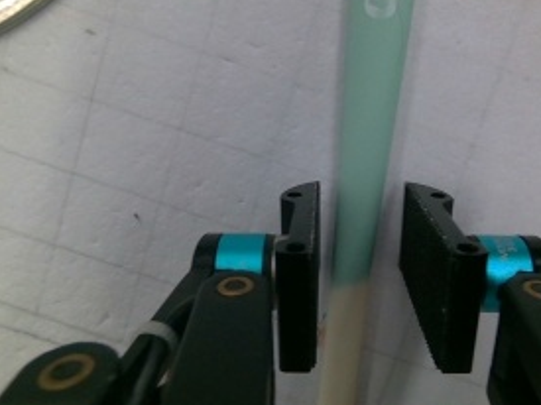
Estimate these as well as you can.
Question: The spot at pixel (443, 329) or the handle located at (374, 111): which one is farther away from the camera?
Answer: the handle located at (374, 111)

Question: depth from camera for the spot at pixel (516, 71)
Give it in inches.
Answer: 3.8 inches

Question: From the camera's point of view, is the spot at pixel (408, 380) more than 2 inches away? Return a boolean.
Answer: true

